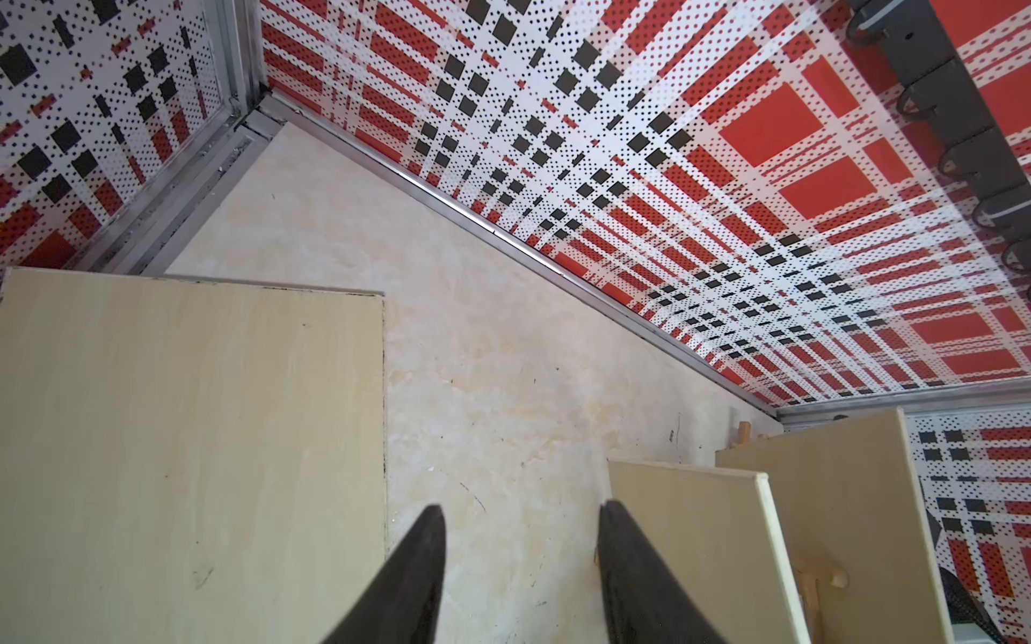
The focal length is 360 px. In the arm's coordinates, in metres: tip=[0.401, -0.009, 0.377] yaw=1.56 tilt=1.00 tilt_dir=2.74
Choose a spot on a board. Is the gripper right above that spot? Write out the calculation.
Board: pixel (191, 401)
Going straight down, the gripper lands at: (345, 502)
Error right in the image ≈ -0.149 m
Error up in the image ≈ 0.081 m
Image right, in the arm's axes = (cos(yaw), sin(yaw)) = (cos(1.56), sin(1.56)) = (0.011, 1.000)
Image up, in the arm's axes = (-sin(yaw), cos(yaw)) = (-1.000, 0.011)
Move = error right * image right + error up * image up = -0.149 * (0.011, 1.000) + 0.081 * (-1.000, 0.011) = (-0.083, -0.148) m
Target = tip + move = (0.401, -0.009) + (-0.083, -0.148) = (0.318, -0.157) m
Distance to move = sqrt((-0.083)^2 + (-0.148)^2) = 0.170 m
Lined up (within 0.02 m)? 0.170 >= 0.02, so no
